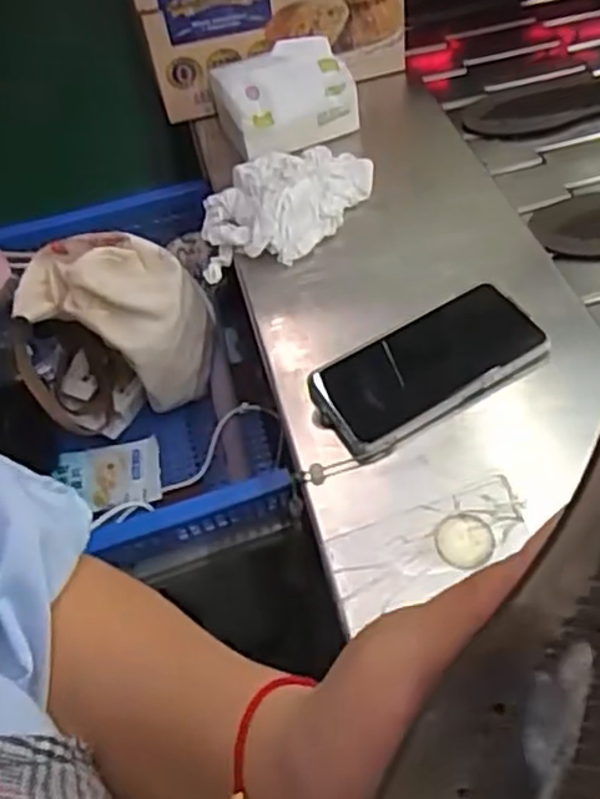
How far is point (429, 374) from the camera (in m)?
0.56
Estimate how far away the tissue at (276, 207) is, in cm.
69.3
